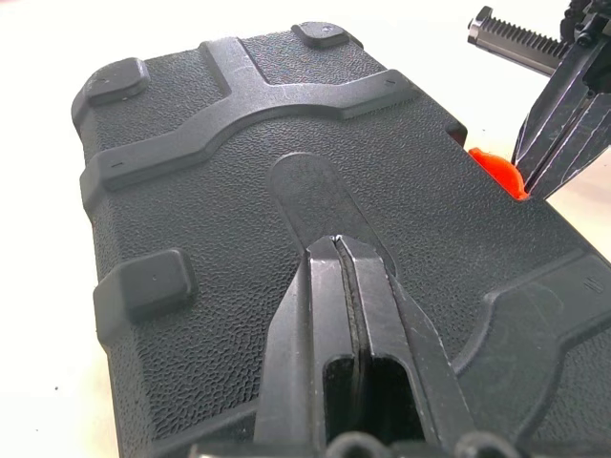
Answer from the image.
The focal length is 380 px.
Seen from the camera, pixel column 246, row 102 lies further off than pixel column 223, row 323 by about 5.4 cm.
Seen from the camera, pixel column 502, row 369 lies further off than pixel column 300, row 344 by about 3.1 cm.
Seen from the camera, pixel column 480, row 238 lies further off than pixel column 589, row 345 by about 2.1 cm.
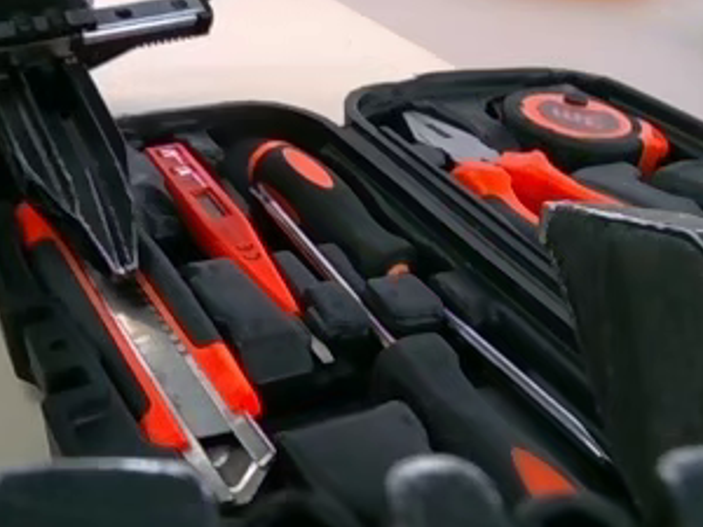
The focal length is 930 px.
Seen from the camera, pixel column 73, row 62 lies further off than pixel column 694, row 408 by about 18.4 cm.
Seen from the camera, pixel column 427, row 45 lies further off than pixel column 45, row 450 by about 30.6 cm.
